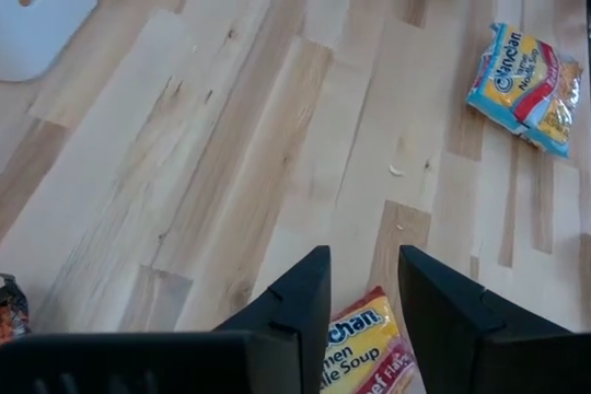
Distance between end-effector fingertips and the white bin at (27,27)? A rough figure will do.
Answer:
12 in from the fingertips.
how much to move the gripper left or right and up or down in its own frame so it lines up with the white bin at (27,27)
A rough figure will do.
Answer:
You'd move 9 in to the left and 3 in up.
